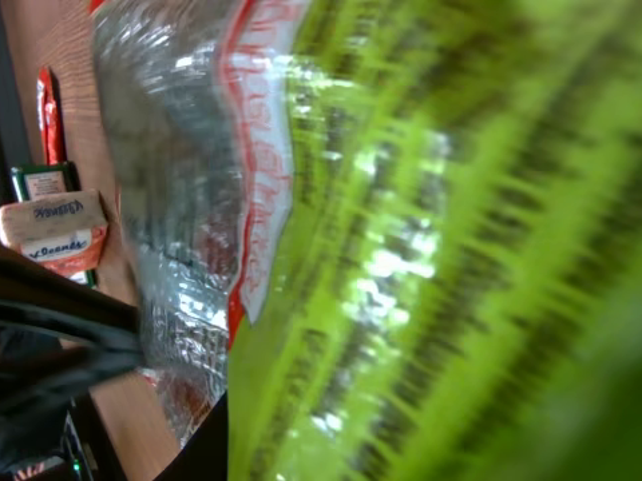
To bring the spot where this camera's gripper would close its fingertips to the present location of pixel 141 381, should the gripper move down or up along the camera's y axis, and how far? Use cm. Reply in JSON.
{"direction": "down", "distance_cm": 5.3}

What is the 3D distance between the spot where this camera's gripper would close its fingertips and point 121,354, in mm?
66

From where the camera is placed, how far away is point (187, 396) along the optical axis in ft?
0.382

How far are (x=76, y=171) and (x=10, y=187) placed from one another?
29.2 centimetres

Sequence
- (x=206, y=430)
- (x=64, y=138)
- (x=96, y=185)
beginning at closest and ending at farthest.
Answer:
(x=206, y=430) < (x=96, y=185) < (x=64, y=138)

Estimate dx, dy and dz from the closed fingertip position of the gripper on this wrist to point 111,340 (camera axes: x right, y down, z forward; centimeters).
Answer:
(-5.7, -0.4, 3.3)

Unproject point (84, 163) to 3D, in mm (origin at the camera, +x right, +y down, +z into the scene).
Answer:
(-146, -48, 258)

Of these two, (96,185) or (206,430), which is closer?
(206,430)

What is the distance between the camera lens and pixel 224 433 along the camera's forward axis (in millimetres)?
66

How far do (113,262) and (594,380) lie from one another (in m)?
0.254

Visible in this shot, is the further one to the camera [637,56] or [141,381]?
[141,381]

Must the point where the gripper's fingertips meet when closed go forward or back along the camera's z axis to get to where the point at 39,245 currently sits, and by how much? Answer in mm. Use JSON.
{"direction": "forward", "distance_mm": 123}

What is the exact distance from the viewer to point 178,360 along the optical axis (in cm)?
11.7

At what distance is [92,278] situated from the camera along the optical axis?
0.306 m

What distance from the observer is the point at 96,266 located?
286mm

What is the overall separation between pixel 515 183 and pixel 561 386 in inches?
0.86

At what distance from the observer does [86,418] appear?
1.569 feet

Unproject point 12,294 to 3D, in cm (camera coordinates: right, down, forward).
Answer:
(-8.8, 1.6, 11.7)

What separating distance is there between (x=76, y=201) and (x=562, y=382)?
25.1 centimetres

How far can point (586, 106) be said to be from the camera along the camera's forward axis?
0.148 ft

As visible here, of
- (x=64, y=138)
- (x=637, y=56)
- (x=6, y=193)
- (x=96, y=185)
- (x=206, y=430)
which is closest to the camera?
(x=637, y=56)

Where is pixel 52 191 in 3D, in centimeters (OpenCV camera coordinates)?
(-18.4, -3.3, 28.3)

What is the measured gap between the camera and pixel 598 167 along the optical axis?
4.4 cm

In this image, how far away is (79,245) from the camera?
23.6 centimetres

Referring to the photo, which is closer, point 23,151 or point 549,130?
point 549,130

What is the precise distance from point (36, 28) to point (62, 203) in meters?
0.163

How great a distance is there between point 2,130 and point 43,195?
0.289m
